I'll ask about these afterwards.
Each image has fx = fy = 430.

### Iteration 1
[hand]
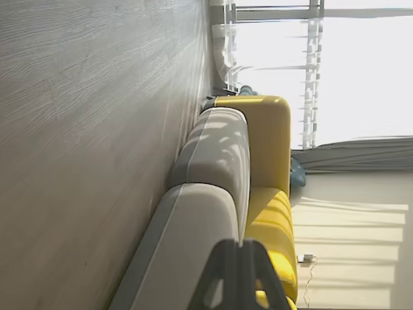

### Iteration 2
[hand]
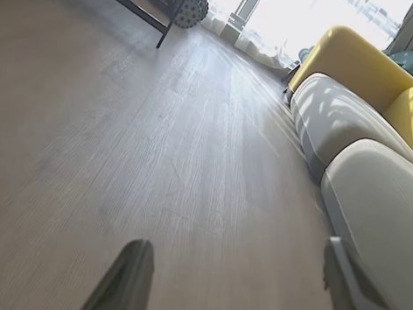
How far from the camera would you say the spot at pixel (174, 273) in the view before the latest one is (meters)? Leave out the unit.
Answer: 1.27
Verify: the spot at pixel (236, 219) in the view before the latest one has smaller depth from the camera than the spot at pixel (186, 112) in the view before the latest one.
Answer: Yes.
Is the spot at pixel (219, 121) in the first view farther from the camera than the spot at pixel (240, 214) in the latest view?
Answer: Yes.
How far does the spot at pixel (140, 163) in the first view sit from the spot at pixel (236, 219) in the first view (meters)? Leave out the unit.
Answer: 0.46
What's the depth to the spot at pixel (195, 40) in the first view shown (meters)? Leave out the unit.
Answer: 2.88
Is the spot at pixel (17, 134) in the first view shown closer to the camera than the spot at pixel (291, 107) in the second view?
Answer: Yes.
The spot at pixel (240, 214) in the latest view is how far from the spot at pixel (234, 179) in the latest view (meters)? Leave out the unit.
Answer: 0.21
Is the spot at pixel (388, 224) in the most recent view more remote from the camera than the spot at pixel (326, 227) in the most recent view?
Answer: No.
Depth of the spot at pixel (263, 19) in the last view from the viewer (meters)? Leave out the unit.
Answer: 3.77
